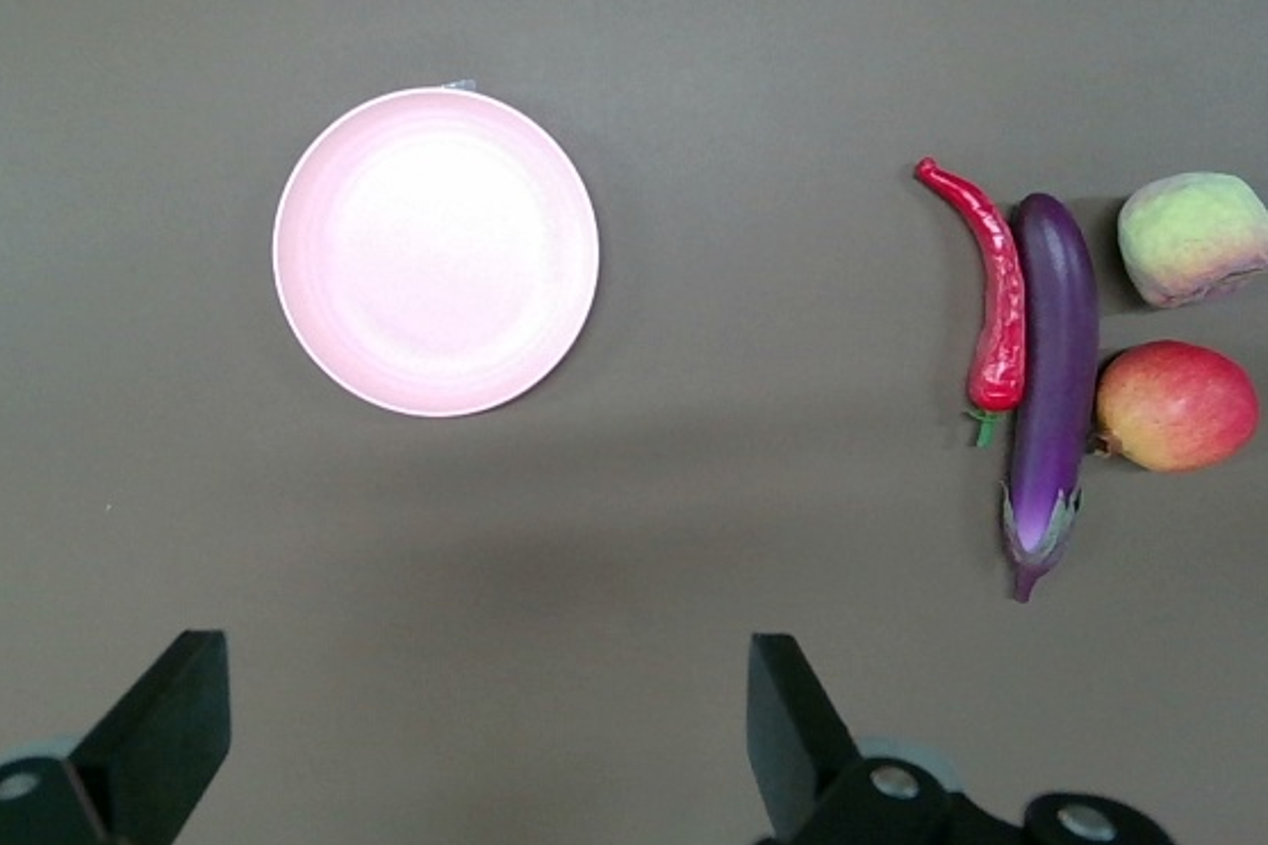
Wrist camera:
Question: Seen from the wrist camera, is moving the eggplant toward the pink plate at pixel (435, 242) a move to the right or to the left?
Answer: Left

Question: I'm curious, is the pink plate at pixel (435, 242) wider than 40 centimetres?
Answer: No

Question: Using the pink plate at pixel (435, 242) as the anchor, say whether the red chili pepper is right or left of it in the image.
Answer: Right

Question: If someone slid the red chili pepper over to the pink plate at pixel (435, 242), would it travel up or down in the frame?
Answer: Up

